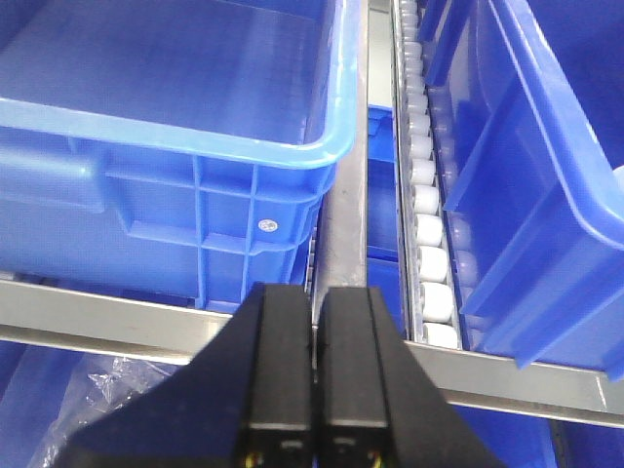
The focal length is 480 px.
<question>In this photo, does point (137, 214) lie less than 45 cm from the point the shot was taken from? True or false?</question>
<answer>true</answer>
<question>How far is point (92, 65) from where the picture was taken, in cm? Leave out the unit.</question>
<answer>46.8</answer>
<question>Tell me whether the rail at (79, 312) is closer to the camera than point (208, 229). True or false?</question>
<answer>false</answer>
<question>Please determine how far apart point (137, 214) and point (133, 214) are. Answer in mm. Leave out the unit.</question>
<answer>3</answer>
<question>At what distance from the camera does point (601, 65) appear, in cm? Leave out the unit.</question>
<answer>59.2</answer>
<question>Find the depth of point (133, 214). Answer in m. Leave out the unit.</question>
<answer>0.259</answer>
